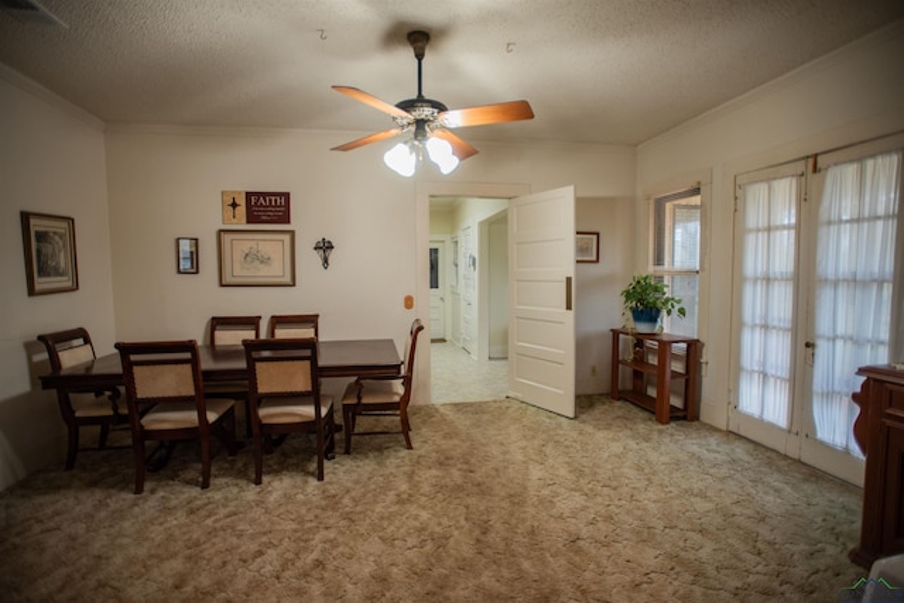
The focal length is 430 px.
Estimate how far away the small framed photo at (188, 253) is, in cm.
387.7
